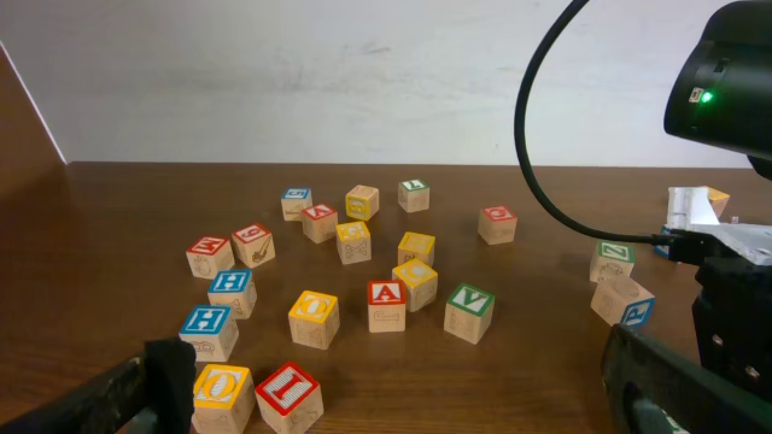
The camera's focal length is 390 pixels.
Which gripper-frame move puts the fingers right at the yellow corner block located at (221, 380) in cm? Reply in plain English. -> 10.5 centimeters left, 13.0 centimeters down and 10.6 centimeters forward in the hand's frame.
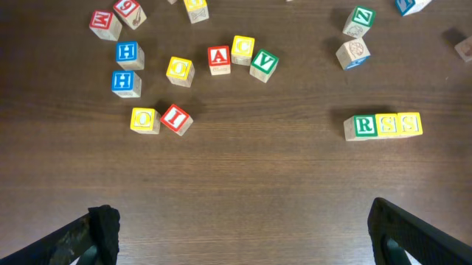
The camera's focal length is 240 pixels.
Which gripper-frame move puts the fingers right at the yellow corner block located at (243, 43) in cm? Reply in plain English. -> 1.1 centimeters right, 3.6 centimeters up and 29.7 centimeters forward in the hand's frame.
